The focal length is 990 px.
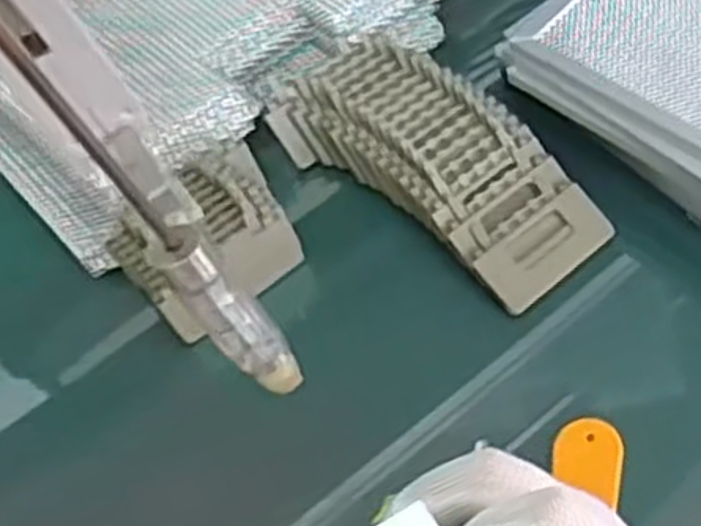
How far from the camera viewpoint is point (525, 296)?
1.919 ft

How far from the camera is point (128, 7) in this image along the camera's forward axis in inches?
27.79

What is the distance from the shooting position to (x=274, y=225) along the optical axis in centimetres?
61.4

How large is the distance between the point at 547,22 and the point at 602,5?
3.6cm

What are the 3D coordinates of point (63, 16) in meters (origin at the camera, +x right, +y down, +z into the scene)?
(-0.056, -0.050, 0.234)

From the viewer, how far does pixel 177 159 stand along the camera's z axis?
0.632m

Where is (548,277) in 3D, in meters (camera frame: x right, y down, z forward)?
(0.119, 0.008, 0.588)

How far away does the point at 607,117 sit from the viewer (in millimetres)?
580

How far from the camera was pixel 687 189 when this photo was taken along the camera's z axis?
56.7cm

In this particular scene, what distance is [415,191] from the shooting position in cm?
61.1

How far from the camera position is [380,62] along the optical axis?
2.178ft

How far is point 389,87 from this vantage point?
649 millimetres

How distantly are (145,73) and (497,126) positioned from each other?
0.218 m

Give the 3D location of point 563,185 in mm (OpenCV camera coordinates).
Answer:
(131, -49, 604)

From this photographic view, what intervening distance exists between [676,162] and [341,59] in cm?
23.2
